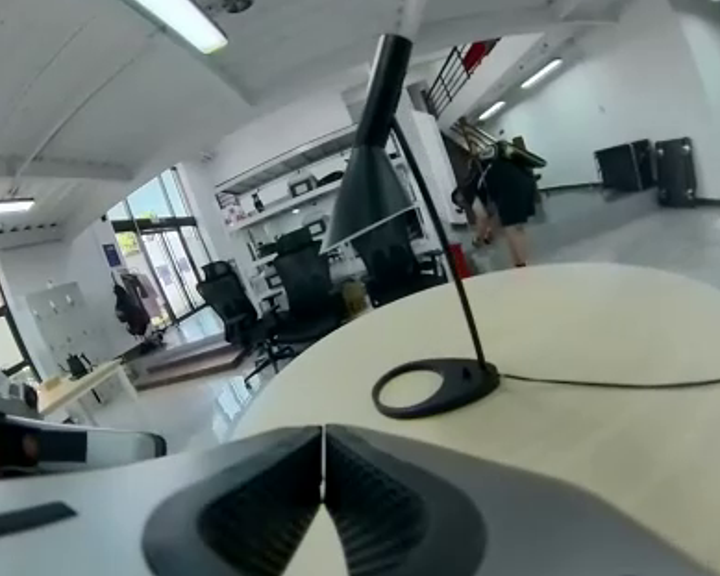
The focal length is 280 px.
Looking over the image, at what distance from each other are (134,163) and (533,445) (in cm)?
430.9

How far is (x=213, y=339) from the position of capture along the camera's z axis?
346.8cm

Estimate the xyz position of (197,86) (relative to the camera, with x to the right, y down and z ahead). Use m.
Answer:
(-1.486, -1.932, 2.009)

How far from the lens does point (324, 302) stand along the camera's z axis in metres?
2.231

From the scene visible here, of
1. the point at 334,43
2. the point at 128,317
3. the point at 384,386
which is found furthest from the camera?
the point at 128,317

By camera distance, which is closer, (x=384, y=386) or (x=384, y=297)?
(x=384, y=386)

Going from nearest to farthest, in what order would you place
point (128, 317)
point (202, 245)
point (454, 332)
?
point (454, 332)
point (128, 317)
point (202, 245)

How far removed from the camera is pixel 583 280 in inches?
23.71

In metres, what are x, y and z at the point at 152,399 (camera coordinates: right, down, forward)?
(-2.455, 1.351, 2.652)

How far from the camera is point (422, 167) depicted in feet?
8.904

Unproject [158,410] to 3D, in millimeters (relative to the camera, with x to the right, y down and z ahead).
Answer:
(-2111, 1315, 2346)

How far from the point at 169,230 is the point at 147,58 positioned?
412.6 cm

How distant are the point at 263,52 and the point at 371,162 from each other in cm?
282.1

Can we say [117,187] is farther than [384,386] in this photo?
Yes

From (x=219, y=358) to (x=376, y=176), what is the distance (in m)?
3.322

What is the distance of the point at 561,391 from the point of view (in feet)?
1.091

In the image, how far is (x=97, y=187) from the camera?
277.3 centimetres

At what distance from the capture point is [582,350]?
388 mm

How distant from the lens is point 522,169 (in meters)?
2.268

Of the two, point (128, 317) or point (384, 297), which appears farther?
point (128, 317)

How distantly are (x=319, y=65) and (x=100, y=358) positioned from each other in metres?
4.882

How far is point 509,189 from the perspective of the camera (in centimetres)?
231.9

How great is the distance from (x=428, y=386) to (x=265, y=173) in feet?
9.195
